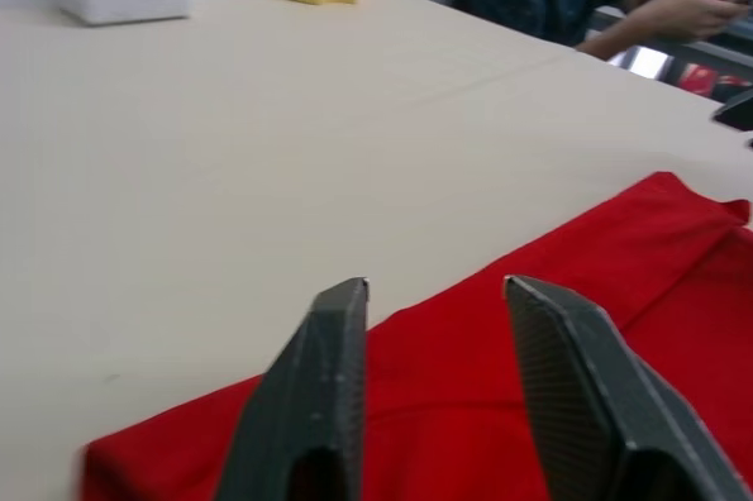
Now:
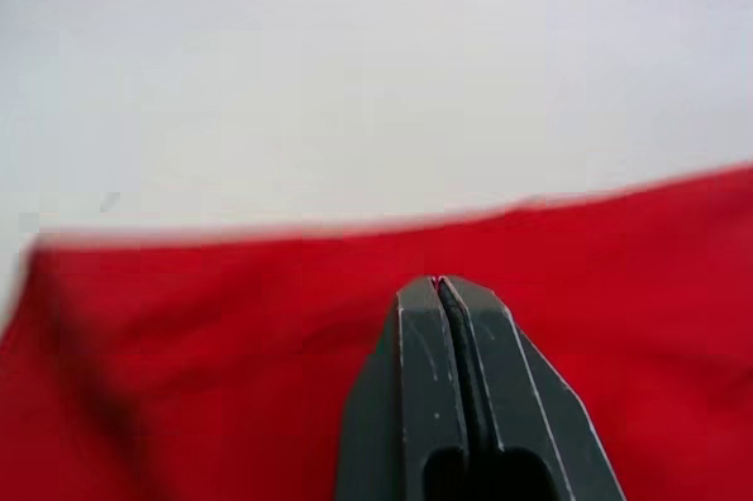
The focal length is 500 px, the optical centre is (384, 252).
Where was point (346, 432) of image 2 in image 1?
on the gripper
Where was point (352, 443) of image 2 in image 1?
on the gripper
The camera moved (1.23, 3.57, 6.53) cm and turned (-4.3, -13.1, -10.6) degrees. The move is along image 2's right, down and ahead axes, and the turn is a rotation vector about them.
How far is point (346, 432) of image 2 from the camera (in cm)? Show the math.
Match in image 1: it moves with the camera, so can't triangulate
Depth by eye ≈ 6.0 cm
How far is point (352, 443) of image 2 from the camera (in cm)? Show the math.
Match in image 1: it moves with the camera, so can't triangulate
Depth by eye ≈ 5.9 cm
